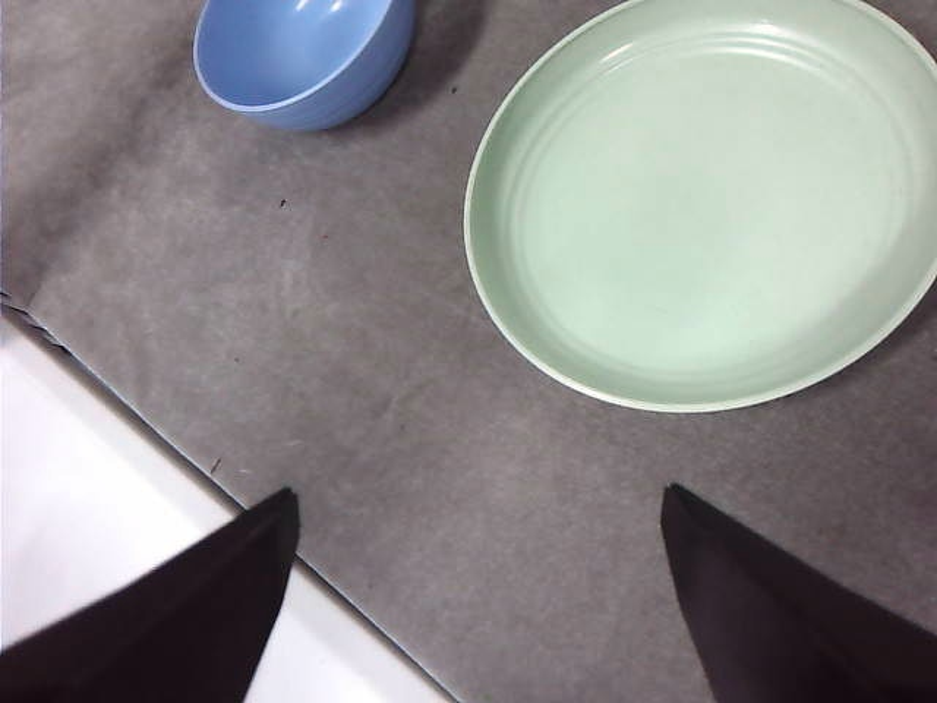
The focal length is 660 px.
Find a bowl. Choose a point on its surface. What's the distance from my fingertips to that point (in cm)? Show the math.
Where the fingertips would meet: pixel (485, 507), depth ≈ 12.3 cm
Bowl: pixel (300, 60), depth ≈ 42.1 cm
Forward = object depth − fingertip depth = 42.1 − 12.3 = 29.8 cm
Right of the fingertips ≈ -11.5 cm
Down from the fingertips ≈ -21.3 cm
Straight-line distance = √(forward² + right² + down²) = √(29.8² + (-11.5)² + (-21.3)²) = 38.4 cm
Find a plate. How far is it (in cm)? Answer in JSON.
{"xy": [703, 198], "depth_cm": 30.0}
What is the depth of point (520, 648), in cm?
27.5
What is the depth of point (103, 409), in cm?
40.3
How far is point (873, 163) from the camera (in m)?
0.275
